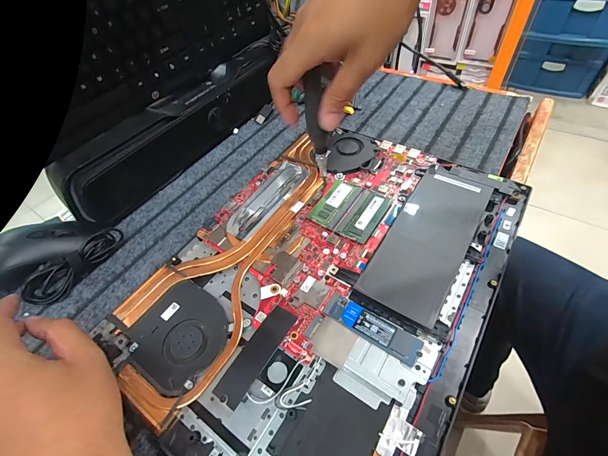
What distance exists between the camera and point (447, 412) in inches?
8.68

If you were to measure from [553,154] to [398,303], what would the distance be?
1742 millimetres

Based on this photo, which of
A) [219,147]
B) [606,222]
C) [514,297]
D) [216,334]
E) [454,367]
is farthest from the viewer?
[606,222]

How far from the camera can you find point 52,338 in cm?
21.3

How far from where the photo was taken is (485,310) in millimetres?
263

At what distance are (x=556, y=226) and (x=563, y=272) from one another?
983 mm

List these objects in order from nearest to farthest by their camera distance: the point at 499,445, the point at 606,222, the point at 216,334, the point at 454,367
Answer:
1. the point at 454,367
2. the point at 216,334
3. the point at 499,445
4. the point at 606,222

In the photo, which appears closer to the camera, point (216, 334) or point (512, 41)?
point (216, 334)

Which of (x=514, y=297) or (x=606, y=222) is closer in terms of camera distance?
(x=514, y=297)

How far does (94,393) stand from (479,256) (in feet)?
1.079

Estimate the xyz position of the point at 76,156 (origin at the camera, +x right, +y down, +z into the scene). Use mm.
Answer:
(-253, -79, 337)

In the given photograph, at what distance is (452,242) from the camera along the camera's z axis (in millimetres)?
299

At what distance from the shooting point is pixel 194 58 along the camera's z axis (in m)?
0.404

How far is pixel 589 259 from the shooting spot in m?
1.216

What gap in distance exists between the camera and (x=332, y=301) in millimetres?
270

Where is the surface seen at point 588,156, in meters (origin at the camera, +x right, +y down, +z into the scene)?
(1.384, -0.346, 1.471)

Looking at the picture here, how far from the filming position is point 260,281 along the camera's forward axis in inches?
11.58

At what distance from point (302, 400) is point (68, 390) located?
15.4 centimetres

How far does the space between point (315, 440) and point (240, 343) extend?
0.308 ft

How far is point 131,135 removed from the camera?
1.173 ft

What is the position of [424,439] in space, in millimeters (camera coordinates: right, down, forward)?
(84, 148, 211)

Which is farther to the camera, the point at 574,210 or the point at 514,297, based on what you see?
the point at 574,210

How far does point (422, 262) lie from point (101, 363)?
0.274 meters
